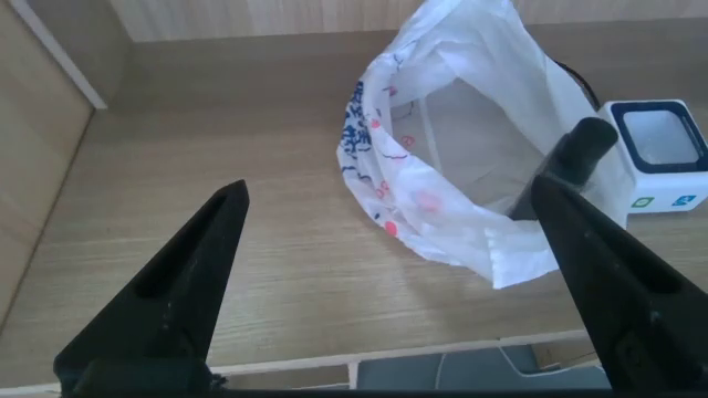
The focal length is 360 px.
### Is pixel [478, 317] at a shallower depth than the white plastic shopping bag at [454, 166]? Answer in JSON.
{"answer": true}

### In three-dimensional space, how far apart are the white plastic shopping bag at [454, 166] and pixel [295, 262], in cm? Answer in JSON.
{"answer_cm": 21.2}

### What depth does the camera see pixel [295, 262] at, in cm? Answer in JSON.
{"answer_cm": 35.9}

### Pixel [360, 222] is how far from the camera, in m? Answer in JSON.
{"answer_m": 0.384}

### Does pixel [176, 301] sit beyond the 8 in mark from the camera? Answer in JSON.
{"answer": false}

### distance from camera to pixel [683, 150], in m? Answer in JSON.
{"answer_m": 0.375}

